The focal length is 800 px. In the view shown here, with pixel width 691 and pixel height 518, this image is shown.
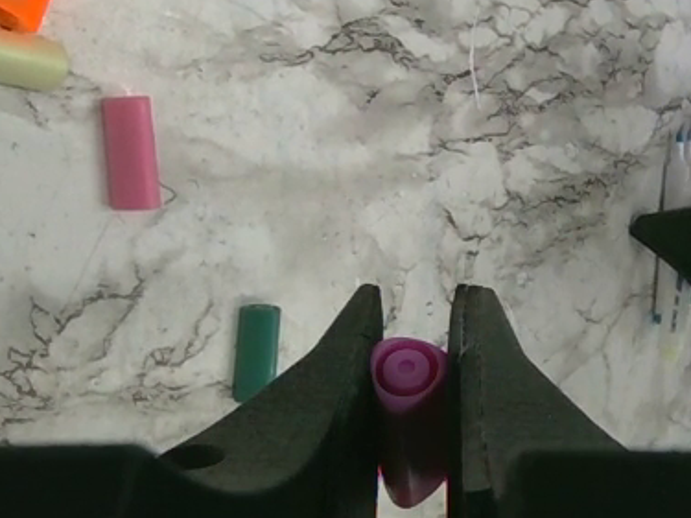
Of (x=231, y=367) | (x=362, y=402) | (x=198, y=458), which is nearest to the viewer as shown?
(x=198, y=458)

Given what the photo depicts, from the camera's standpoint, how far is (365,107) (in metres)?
0.284

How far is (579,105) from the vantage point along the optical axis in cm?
37.2

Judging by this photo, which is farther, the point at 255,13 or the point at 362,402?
the point at 255,13

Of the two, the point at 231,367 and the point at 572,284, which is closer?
the point at 231,367

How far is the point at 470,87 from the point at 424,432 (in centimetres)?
22.6

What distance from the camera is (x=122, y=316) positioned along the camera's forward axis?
0.772ft

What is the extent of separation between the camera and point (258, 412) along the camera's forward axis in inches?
3.56

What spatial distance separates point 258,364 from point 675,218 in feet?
0.786

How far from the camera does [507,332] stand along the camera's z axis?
0.378ft

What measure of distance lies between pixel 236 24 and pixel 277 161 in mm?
44

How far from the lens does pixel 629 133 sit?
0.405 meters

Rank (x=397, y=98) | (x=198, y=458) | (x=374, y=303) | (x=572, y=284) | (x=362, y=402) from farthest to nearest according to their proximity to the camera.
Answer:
(x=572, y=284) > (x=397, y=98) > (x=374, y=303) > (x=362, y=402) > (x=198, y=458)

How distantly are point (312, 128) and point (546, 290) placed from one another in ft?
0.519

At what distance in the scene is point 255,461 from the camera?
74mm

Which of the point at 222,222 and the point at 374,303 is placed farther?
the point at 222,222

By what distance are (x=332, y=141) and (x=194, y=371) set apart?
3.44 inches

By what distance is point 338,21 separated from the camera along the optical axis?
27.0 centimetres

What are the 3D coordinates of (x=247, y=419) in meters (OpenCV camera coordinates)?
(-0.010, 0.017, 0.089)

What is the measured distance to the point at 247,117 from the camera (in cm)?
25.2

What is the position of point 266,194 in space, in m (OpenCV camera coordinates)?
(-0.024, -0.021, 0.261)

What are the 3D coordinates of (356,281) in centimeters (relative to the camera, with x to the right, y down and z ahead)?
(0.5, 0.8, 29.1)

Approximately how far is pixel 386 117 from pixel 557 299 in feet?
0.470
